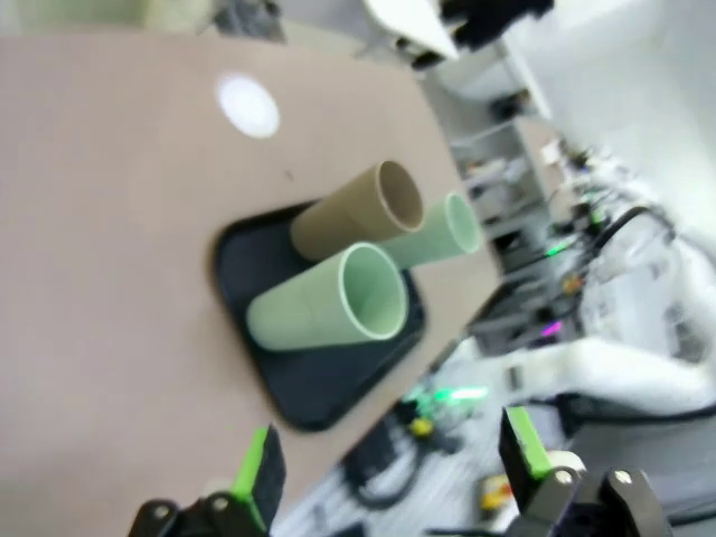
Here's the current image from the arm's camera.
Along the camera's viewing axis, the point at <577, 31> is 310 cm out.
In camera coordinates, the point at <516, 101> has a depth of 442 cm.
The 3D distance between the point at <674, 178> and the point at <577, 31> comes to 219 cm.
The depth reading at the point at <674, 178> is 380 cm.
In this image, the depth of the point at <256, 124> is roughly 52 cm.
